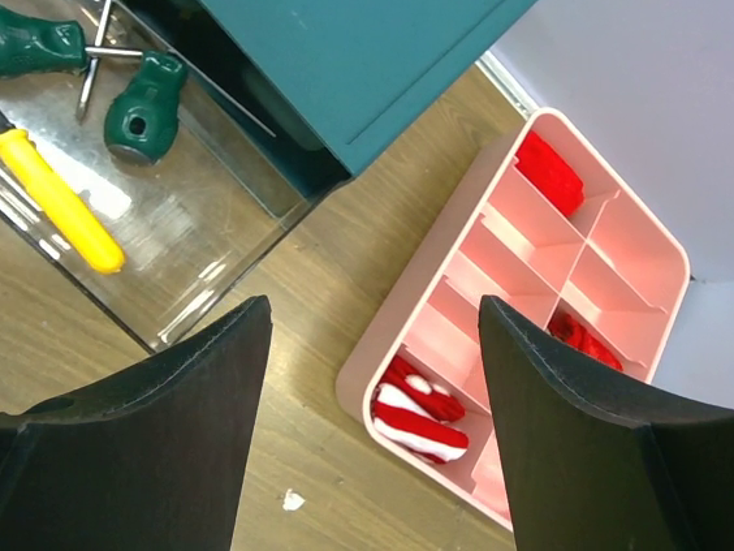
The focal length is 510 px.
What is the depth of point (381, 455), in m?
0.420
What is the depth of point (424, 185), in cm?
46.7
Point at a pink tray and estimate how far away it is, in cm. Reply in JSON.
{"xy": [605, 265], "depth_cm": 47.1}
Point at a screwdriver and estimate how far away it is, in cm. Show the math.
Location: (9, 143)
Endpoints: (31, 197), (57, 174)
Size in pixels = √((57 − 31)² + (197 − 174)²) = 35 px
Physical size ≈ 1.7 cm
Distance from the camera = focal length × physical size / size in pixels = 510 × 1.7 / 35 = 24.8 cm
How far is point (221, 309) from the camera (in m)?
0.376
